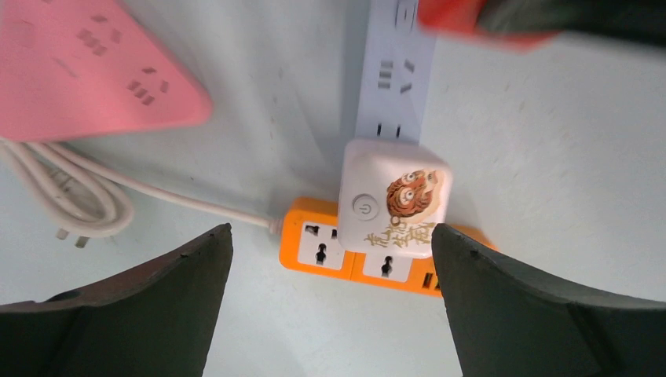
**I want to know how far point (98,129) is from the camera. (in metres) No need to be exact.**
0.23 m or so.

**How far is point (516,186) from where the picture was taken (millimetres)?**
The depth is 259 mm.

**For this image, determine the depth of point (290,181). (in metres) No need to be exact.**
Roughly 0.27 m from the viewpoint.

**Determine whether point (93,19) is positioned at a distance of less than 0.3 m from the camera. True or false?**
True

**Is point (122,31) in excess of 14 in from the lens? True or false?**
False

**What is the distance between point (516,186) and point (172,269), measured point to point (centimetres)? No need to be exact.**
The distance is about 25 cm.

